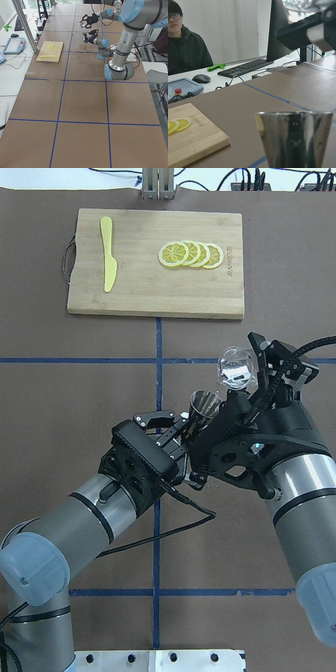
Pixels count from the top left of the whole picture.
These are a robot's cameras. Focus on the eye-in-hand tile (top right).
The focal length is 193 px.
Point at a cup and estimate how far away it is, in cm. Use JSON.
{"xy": [293, 141], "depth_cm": 11.9}
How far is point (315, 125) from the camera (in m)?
0.118
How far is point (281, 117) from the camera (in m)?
0.118
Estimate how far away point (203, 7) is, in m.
2.521
